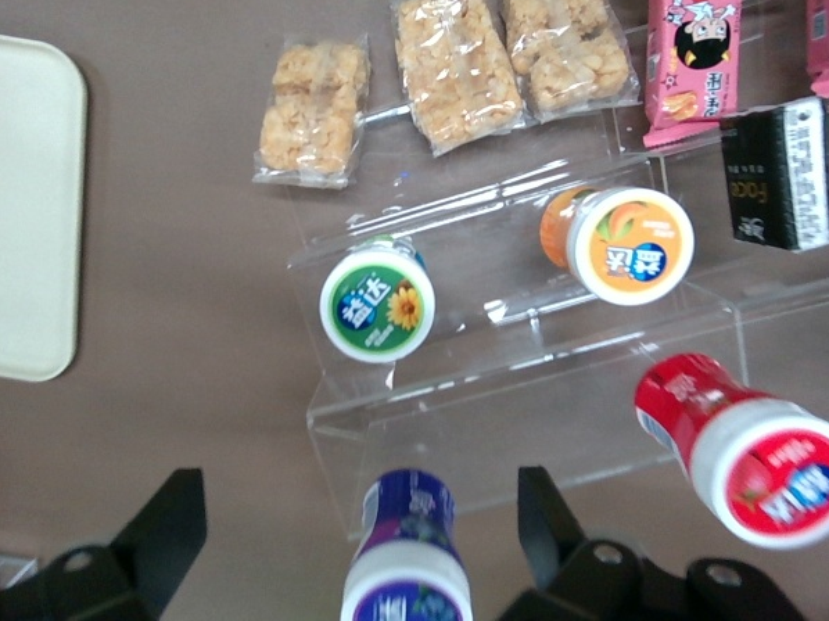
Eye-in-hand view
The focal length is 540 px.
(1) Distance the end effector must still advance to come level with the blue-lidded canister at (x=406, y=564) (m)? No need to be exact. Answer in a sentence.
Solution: The approach-axis offset between the TCP and the blue-lidded canister at (x=406, y=564) is 0.06 metres.
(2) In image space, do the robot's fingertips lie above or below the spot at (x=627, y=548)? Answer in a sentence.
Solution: In the camera image, the robot's fingertips are above the spot at (x=627, y=548).
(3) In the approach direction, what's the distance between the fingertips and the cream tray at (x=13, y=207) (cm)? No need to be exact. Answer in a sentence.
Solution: The cream tray at (x=13, y=207) lies ahead of the gripper tips, along the gripper axis, by 28 centimetres.
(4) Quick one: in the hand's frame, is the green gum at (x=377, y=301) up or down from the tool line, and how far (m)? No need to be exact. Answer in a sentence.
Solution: The up/down move of the end effector in its own frame that lines it up with the green gum at (x=377, y=301) is 0.03 metres up.
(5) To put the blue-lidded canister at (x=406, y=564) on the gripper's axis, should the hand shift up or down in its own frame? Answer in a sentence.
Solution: To aim directly at the blue-lidded canister at (x=406, y=564), the end effector must shift, in its own frame, down.
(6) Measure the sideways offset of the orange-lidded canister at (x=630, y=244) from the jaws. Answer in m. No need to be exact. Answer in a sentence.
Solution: Laterally, the orange-lidded canister at (x=630, y=244) lies away from the gripper tips by 0.12 metres to the right.
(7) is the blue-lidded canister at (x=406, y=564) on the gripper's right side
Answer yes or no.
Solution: Yes.
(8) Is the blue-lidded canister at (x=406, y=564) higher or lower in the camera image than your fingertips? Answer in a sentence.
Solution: The blue-lidded canister at (x=406, y=564) is lower in the camera image.
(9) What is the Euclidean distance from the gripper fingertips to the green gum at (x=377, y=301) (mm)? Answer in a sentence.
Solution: The distance separating the green gum at (x=377, y=301) from the fingertips is 112 millimetres.
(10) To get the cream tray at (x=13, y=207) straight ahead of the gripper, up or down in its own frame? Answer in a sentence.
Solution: For pointing at the cream tray at (x=13, y=207), the required vertical shift in the tool frame is up.
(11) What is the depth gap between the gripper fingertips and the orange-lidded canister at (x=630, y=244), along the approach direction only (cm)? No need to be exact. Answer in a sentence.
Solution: Looking down the gripper's axis, the fingertips are behind the orange-lidded canister at (x=630, y=244) by 10 centimetres.
